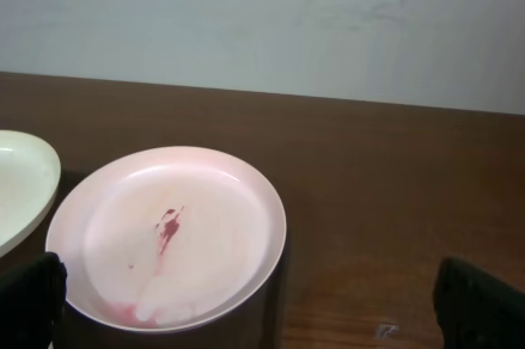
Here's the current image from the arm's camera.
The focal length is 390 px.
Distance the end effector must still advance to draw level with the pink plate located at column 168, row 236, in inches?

about 7.3 in

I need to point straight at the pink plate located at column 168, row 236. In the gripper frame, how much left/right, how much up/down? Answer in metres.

left: 0.068 m; down: 0.142 m

